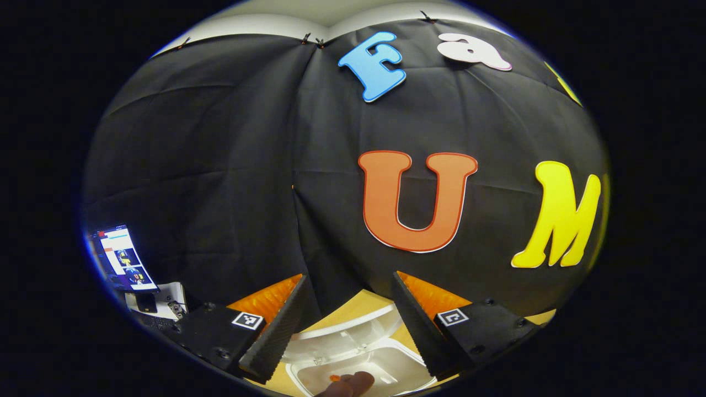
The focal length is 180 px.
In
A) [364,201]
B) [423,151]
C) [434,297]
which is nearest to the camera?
[434,297]

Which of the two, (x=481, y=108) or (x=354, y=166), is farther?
(x=354, y=166)

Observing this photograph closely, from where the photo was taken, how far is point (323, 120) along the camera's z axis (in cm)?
54.9

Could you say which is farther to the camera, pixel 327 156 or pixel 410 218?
pixel 327 156

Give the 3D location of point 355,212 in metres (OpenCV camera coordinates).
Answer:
(0.007, 0.038, 0.521)

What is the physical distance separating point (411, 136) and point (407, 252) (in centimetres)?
34.7

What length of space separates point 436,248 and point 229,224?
634 millimetres

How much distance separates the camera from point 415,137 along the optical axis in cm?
40.8

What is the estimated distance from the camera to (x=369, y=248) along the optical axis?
0.503m

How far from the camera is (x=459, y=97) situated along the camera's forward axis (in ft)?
1.066

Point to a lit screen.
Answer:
(121, 259)

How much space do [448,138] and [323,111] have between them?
43.1 centimetres

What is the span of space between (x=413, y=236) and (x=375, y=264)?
0.536ft

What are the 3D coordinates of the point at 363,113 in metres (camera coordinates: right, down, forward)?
(0.034, -0.315, 0.492)

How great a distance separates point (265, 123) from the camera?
19.66 inches

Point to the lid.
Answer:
[342, 331]

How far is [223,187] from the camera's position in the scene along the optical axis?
45.8cm

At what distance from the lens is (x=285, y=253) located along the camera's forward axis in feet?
1.960

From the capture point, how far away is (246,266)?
1.725ft
